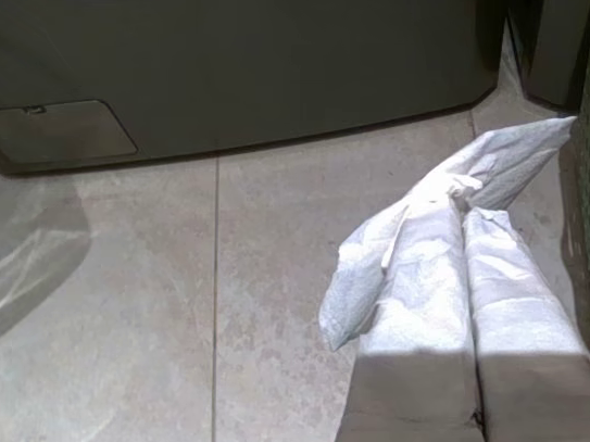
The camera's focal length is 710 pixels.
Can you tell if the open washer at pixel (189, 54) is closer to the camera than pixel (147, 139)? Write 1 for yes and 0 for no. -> 1
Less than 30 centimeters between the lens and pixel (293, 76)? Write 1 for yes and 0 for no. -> 0
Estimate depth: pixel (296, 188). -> About 92.6 centimeters
